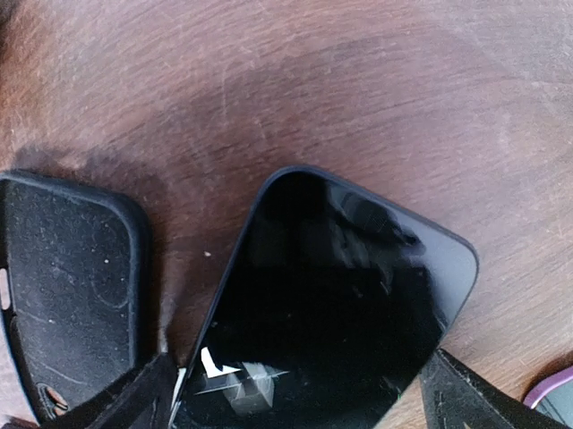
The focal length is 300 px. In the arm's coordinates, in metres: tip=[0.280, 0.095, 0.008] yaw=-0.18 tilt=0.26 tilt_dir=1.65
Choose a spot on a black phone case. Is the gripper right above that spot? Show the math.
Black phone case: at (76, 240)
Where the gripper would land: (295, 374)
Gap right in the image ≈ -0.071 m
Gap up in the image ≈ 0.048 m
Image right, in the arm's axes = (cos(yaw), sin(yaw)) = (cos(-0.18), sin(-0.18)) = (0.984, -0.179)
Image up, in the arm's axes = (-sin(yaw), cos(yaw)) = (0.179, 0.984)
Move = gap right × image right + gap up × image up = -0.071 × (0.984, -0.179) + 0.048 × (0.179, 0.984) = (-0.061, 0.060) m
New position = tip + move = (0.280, 0.095) + (-0.061, 0.060) = (0.219, 0.155) m
Length of the move = √((-0.061)² + 0.060²) = 0.086 m
Lined up (within 0.02 m)? 0.086 ≥ 0.02, so no
